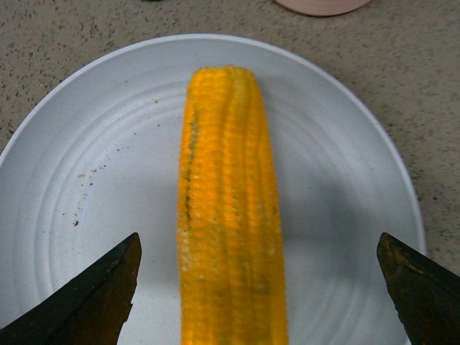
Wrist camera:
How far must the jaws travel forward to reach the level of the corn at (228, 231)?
about 1.5 centimetres
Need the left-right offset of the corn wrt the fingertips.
left by 0.8 centimetres
